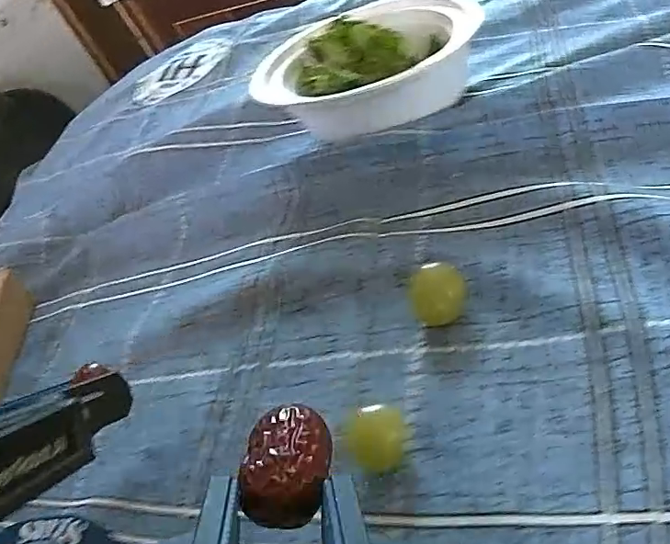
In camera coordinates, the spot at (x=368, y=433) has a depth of 7 inches.
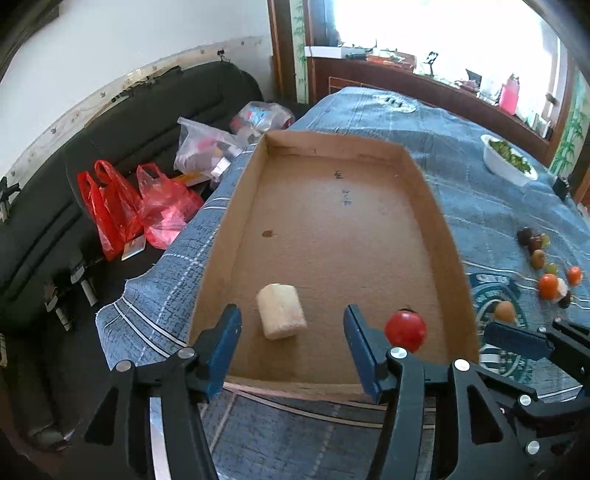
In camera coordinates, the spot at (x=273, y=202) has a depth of 10 inches.
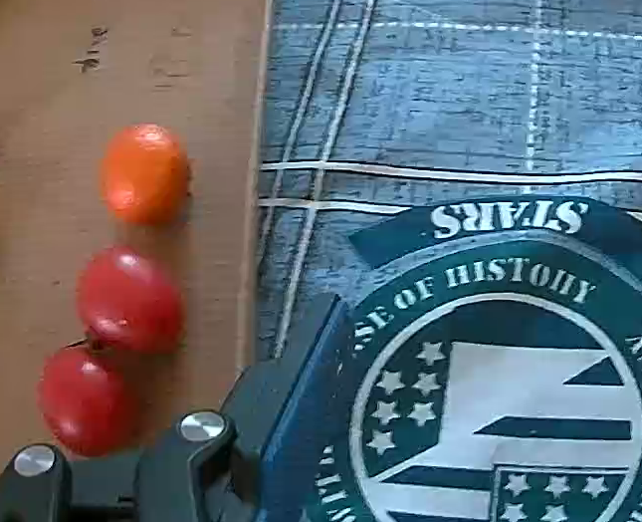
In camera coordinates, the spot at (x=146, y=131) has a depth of 8 inches.
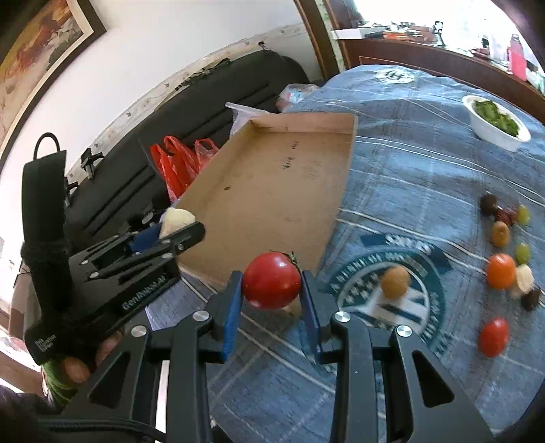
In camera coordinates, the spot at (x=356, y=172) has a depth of 10 inches.
